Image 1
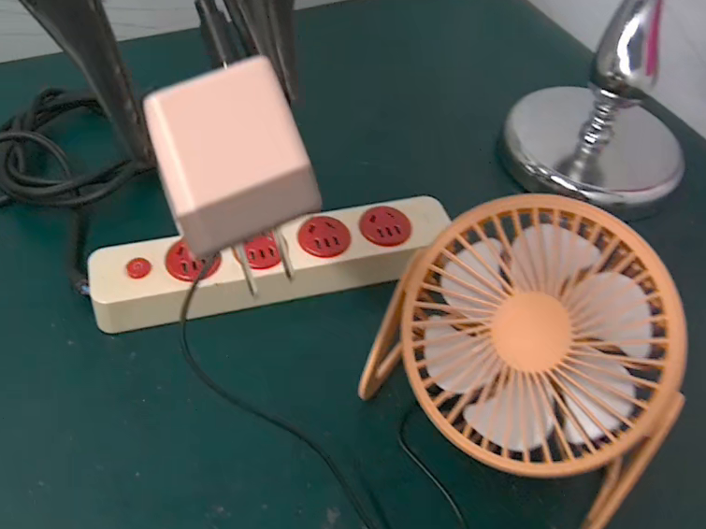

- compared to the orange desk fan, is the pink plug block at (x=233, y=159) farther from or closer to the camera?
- Closer
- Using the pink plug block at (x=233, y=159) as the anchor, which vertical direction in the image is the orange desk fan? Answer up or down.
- Down
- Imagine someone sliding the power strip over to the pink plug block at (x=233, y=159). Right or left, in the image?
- Left
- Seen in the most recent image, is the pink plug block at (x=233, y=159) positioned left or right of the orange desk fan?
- Left
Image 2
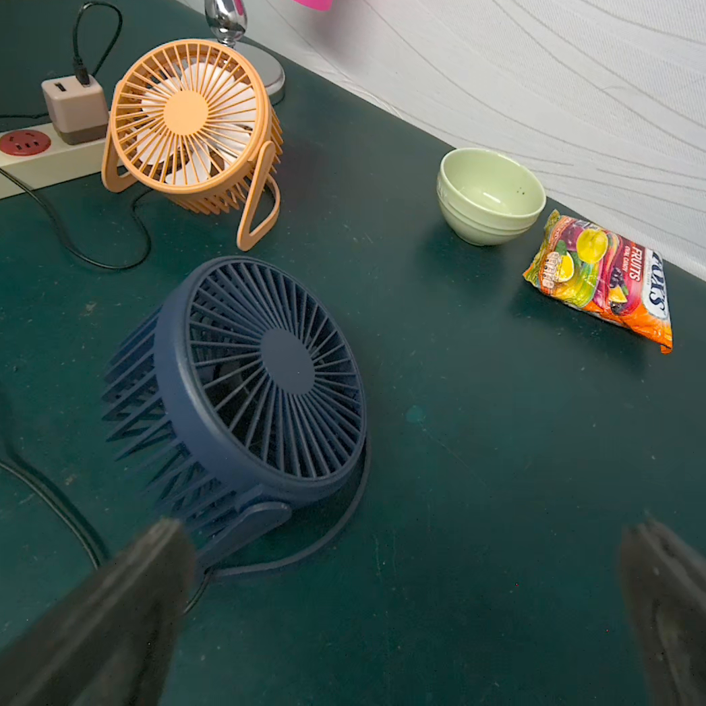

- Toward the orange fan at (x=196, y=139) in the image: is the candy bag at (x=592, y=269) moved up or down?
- Up
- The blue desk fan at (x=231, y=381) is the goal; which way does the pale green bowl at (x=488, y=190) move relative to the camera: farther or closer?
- Closer
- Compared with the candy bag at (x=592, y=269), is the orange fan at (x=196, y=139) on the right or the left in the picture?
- Left
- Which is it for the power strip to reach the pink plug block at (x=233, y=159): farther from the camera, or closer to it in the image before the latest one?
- Closer
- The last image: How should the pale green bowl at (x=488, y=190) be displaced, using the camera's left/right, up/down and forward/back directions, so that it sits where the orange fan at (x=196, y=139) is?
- 274 mm to the left, 8 mm up, 150 mm back
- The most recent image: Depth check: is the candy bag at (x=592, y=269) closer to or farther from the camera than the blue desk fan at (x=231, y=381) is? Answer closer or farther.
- Farther
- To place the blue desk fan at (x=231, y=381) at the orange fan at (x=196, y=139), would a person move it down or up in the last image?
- Up
